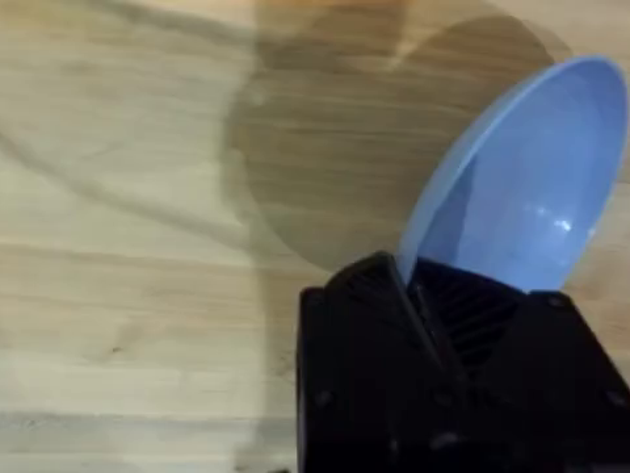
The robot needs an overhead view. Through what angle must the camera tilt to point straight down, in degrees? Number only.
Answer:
31
